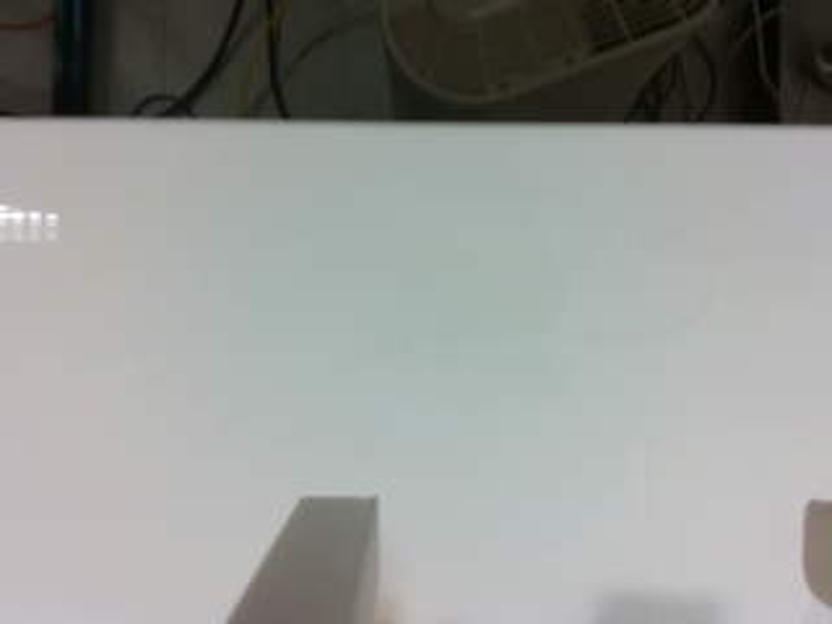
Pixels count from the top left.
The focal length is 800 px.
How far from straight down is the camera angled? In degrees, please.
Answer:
6
